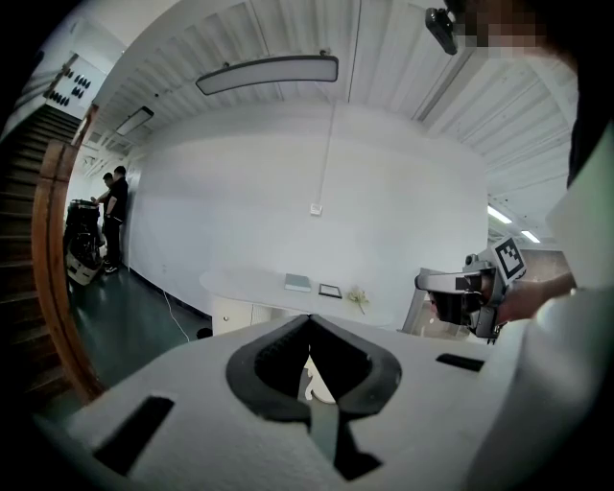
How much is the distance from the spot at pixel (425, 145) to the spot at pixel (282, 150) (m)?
~1.49 meters
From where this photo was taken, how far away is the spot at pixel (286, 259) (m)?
~1.22 meters
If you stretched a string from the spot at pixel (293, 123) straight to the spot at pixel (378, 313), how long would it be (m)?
~1.80 meters
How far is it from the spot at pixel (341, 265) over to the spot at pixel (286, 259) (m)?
~0.46 meters
